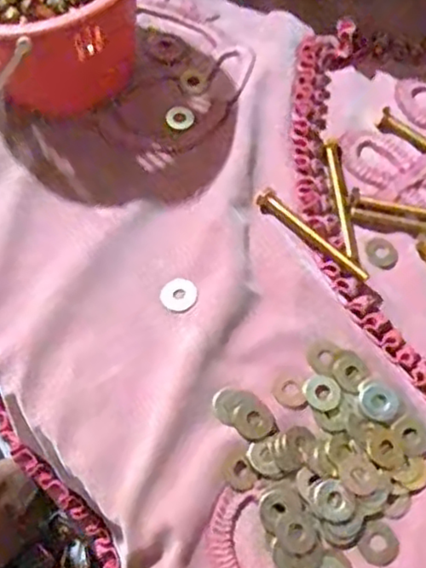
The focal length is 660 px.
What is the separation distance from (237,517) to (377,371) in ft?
0.45

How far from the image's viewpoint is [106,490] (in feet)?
1.40

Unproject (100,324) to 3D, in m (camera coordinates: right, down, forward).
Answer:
(-0.083, 0.029, 0.480)

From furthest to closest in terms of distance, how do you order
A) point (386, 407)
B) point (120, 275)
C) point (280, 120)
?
point (280, 120) → point (120, 275) → point (386, 407)

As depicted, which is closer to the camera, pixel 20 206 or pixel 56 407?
pixel 56 407

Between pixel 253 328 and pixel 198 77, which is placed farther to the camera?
pixel 198 77

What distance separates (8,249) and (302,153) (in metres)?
0.24

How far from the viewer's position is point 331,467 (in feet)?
1.41

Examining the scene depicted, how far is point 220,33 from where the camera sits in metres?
0.60

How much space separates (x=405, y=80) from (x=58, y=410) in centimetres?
40.8

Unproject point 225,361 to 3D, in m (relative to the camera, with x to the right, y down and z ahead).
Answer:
(0.008, 0.054, 0.459)

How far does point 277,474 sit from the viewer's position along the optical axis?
0.43m

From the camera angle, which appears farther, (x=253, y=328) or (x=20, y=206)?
(x=20, y=206)

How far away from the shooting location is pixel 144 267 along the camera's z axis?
1.627ft

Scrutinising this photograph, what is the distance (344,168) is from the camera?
0.53 meters

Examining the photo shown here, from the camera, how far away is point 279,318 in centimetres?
47.4

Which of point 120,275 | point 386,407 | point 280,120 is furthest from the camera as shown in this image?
point 280,120

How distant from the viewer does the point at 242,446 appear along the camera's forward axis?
0.43 metres

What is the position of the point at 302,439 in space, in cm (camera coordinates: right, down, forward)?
(5.9, 10.3, 43.8)

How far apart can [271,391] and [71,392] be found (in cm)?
13.8

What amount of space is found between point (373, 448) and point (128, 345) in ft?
0.59

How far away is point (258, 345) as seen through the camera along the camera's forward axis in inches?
18.32

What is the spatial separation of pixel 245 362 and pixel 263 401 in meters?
0.03
